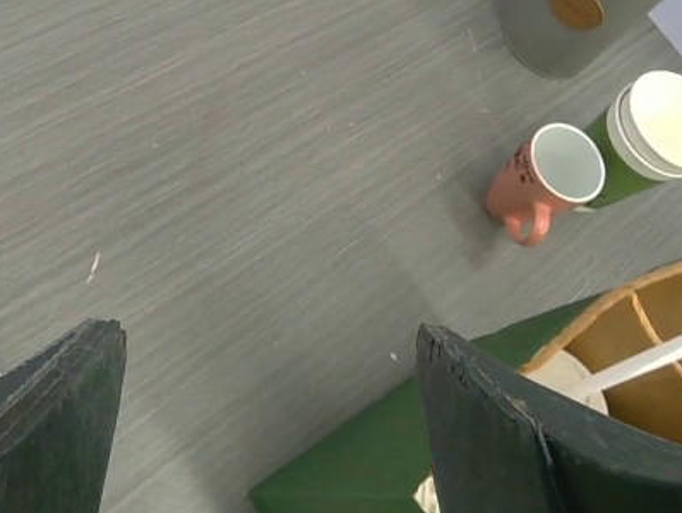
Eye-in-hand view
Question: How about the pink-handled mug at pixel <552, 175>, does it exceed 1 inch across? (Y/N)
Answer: Y

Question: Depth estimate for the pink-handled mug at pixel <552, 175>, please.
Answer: The depth of the pink-handled mug at pixel <552, 175> is 21.6 inches.

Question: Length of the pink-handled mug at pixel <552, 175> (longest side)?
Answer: The length of the pink-handled mug at pixel <552, 175> is about 3.7 inches.

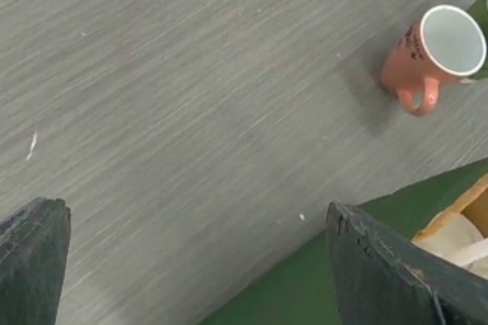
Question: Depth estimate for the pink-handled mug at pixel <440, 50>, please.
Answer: The depth of the pink-handled mug at pixel <440, 50> is 21.3 inches.

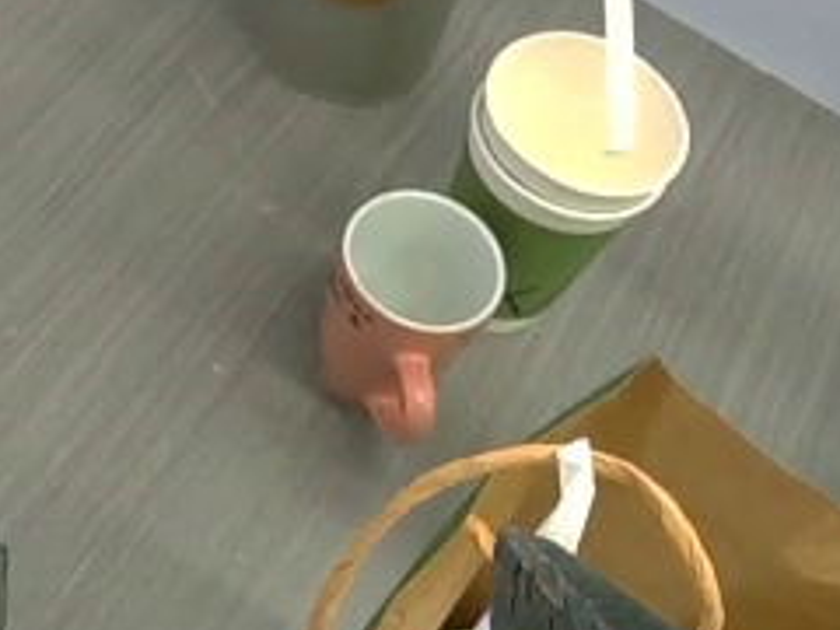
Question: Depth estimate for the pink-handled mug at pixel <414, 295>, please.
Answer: The depth of the pink-handled mug at pixel <414, 295> is 22.4 inches.

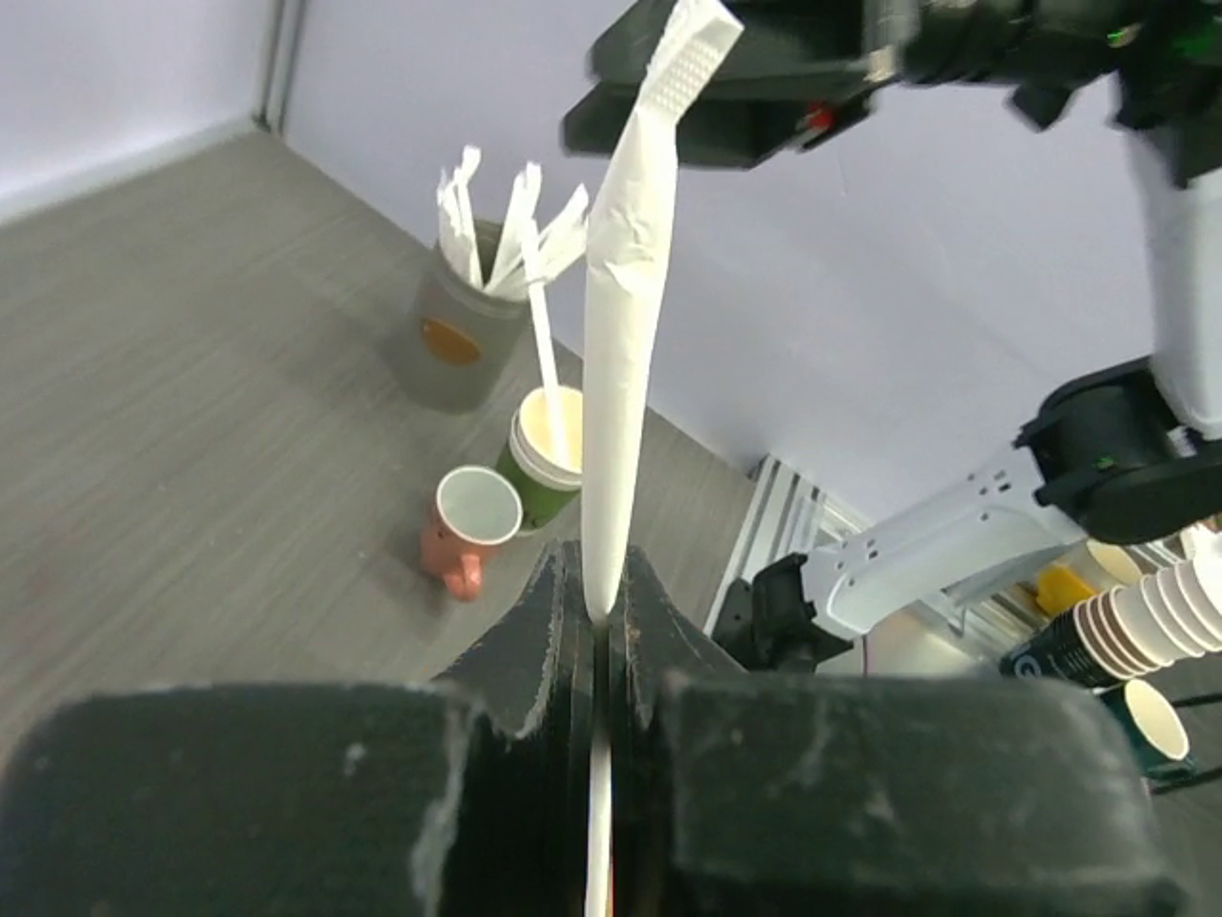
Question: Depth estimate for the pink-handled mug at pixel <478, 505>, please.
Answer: The depth of the pink-handled mug at pixel <478, 505> is 23.1 inches.

